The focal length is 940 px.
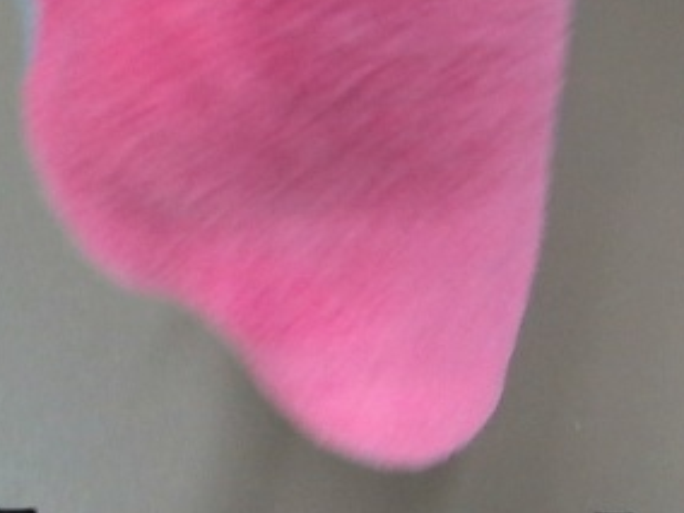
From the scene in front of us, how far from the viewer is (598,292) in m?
0.456

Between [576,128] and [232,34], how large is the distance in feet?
1.226

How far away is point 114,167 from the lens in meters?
0.148

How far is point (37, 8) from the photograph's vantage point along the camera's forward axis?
0.440 ft

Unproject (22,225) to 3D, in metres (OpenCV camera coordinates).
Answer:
(-0.136, -0.014, 0.404)

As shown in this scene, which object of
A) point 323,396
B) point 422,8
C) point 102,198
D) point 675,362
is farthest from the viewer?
point 675,362

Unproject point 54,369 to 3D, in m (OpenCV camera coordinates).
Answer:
(-0.118, 0.046, 0.392)

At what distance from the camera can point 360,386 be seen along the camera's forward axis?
0.631 ft

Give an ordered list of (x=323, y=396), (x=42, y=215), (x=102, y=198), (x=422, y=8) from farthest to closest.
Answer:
(x=42, y=215), (x=323, y=396), (x=102, y=198), (x=422, y=8)

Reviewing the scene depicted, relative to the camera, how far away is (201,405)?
0.401 metres

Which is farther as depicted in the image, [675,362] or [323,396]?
[675,362]

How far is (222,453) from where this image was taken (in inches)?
15.69

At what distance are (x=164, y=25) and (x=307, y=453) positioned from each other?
298 mm

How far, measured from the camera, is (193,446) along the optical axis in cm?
39.7

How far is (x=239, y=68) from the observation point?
0.444ft

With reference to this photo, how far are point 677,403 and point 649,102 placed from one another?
159mm

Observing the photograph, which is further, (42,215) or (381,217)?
(42,215)

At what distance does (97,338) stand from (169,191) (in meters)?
0.263

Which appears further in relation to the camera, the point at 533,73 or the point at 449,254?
the point at 449,254

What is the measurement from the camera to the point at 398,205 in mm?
156

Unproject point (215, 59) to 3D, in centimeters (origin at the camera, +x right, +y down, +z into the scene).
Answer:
(-1.8, -2.9, 13.4)

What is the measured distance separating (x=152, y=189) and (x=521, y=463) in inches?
12.37

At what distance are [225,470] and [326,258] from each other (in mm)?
253
